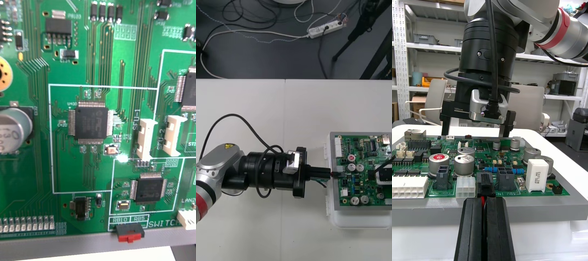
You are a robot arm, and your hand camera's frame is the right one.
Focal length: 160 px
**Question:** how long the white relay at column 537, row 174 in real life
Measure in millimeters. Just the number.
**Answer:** 26

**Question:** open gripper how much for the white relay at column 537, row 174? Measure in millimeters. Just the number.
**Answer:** 18

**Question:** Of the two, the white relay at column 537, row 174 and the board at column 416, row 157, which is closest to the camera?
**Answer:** white relay

